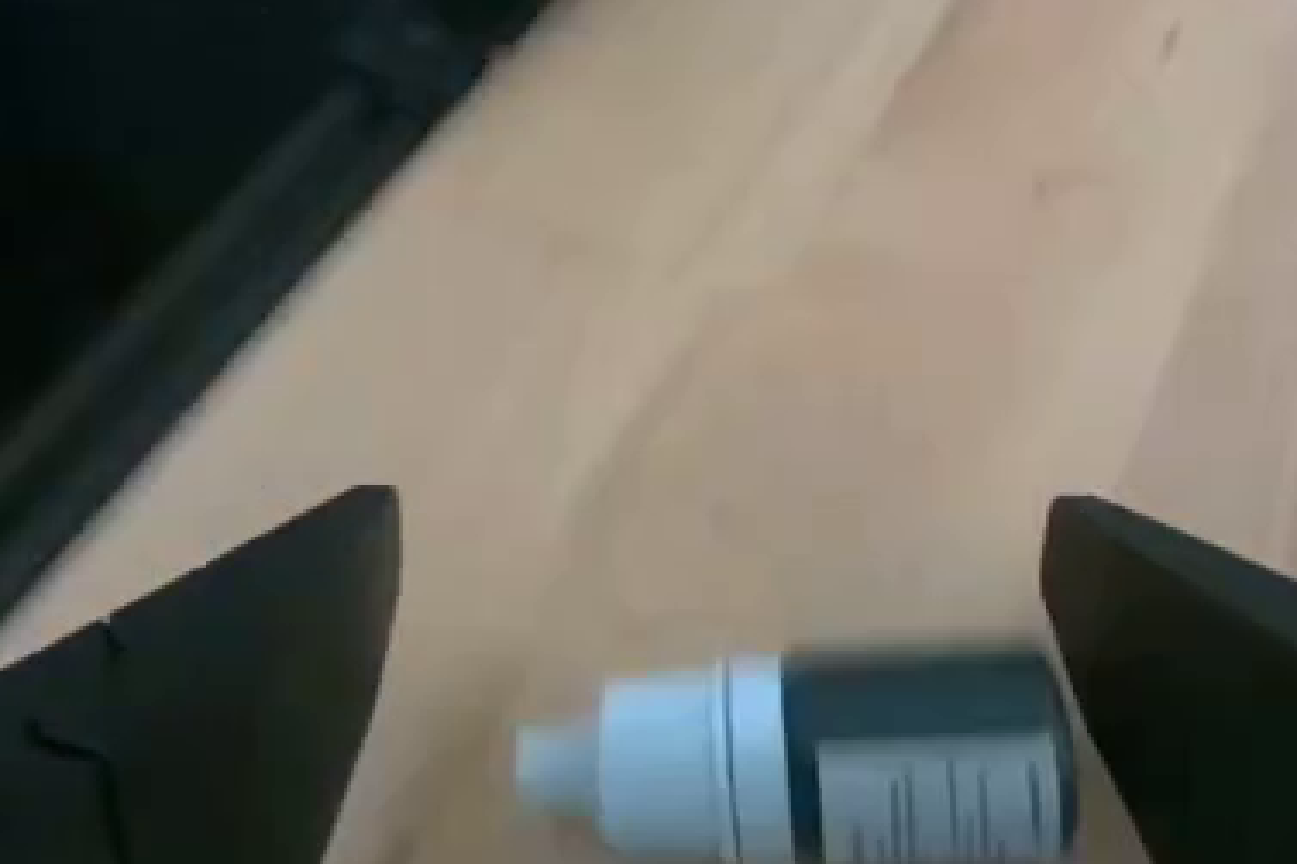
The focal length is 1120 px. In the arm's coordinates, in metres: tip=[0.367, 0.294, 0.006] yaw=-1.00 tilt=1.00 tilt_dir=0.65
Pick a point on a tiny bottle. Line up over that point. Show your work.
Tiny bottle: at (820, 755)
Where the gripper would land: (751, 588)
Error right in the image ≈ 0.006 m
Error up in the image ≈ -0.022 m
Image right, in the arm's axes = (cos(yaw), sin(yaw)) = (cos(-1.00), sin(-1.00)) = (0.540, -0.841)
Image up, in the arm's axes = (-sin(yaw), cos(yaw)) = (0.841, 0.540)
Move = error right × image right + error up × image up = 0.006 × (0.540, -0.841) + (-0.022) × (0.841, 0.540) = (-0.015, -0.017) m
Target = tip + move = (0.367, 0.294) + (-0.015, -0.017) = (0.352, 0.277) m
Length of the move = √((-0.015)² + (-0.017)²) = 0.023 m
Lined up to begin with (within 0.02 m)? 0.023 ≥ 0.02, so no
